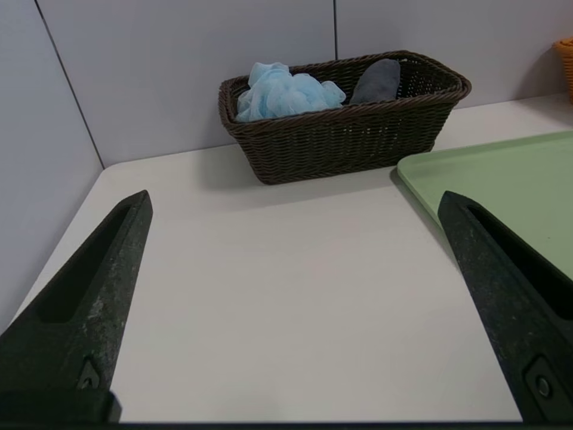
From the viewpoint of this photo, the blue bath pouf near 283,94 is 45.9 cm away.
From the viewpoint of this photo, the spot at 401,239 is 39.0 cm away.
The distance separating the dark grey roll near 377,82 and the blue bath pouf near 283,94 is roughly 14.0 cm.
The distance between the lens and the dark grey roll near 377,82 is 51.6 cm.
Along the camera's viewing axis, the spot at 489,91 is 64.4 cm out.
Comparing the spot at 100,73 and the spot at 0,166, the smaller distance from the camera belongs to the spot at 0,166.
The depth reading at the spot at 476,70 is 62.4 cm.
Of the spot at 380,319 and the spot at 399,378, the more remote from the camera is the spot at 380,319.
